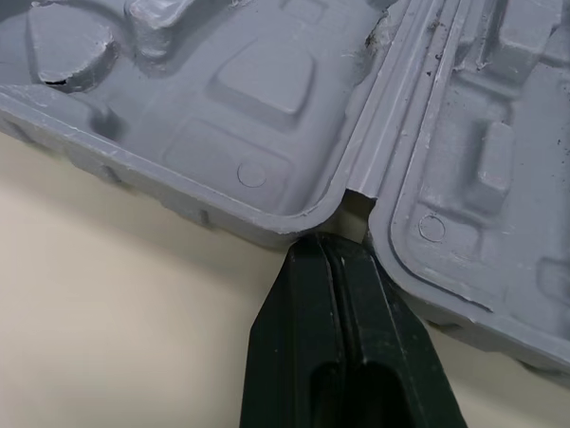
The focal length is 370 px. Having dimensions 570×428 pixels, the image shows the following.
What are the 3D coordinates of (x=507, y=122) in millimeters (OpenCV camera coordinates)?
(70, -28, 114)

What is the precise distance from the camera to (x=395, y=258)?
3.03 inches

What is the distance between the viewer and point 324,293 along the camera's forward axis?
6.5 cm

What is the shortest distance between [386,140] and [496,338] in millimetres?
49

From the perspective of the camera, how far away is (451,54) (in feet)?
0.344

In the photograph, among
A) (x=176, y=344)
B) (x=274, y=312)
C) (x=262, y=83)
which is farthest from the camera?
(x=262, y=83)

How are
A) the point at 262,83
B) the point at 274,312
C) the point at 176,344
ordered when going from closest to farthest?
1. the point at 274,312
2. the point at 176,344
3. the point at 262,83

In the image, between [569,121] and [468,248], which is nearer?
[468,248]

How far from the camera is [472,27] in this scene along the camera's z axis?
0.382 feet

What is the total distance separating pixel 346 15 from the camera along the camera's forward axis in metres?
0.132

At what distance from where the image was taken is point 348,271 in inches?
2.77

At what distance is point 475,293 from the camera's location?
75 millimetres

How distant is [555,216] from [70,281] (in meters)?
0.130

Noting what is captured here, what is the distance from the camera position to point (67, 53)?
0.100 metres

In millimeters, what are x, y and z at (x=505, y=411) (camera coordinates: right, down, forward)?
(51, 46, 85)

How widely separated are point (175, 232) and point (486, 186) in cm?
8.2

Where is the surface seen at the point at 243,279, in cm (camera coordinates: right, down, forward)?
(-1.0, 1.6, 9.3)

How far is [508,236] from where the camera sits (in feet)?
0.326

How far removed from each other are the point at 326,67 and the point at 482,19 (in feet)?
0.182

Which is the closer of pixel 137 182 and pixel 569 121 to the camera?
pixel 137 182

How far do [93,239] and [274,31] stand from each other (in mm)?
86

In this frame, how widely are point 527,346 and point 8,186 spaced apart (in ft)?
0.410

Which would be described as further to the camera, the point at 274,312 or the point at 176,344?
the point at 176,344
